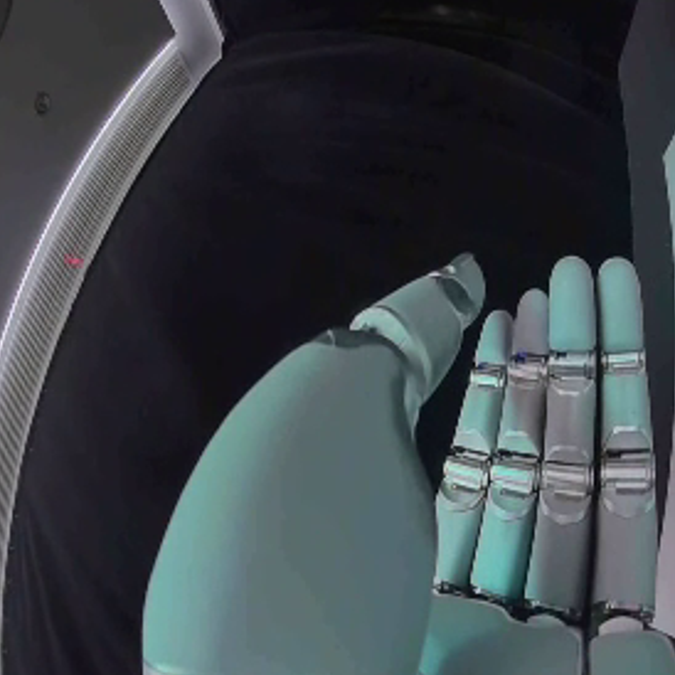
1. Give the depth of the spot at [582, 112] relative to the camera. Measure in cm.
68.6 centimeters
2. Can you measure the spot at [144, 493] to the spot at [439, 82]? Measure in cm.
119.0 centimeters
3. Say which is nearer to the lens: the spot at [619, 190] or the spot at [663, 427].
the spot at [663, 427]
4. Say the depth of the spot at [343, 277]. Measure in cm.
73.9 centimeters
5. Is the spot at [144, 493] or the spot at [663, 171] the nearer one?
the spot at [663, 171]
6. How much distance separates the camera from the spot at [439, 82]? Measure in cm.
84.7 centimeters
7. Can you estimate how far the spot at [343, 277] is from the spot at [619, 190]? Measure in cm.
68.5 centimeters
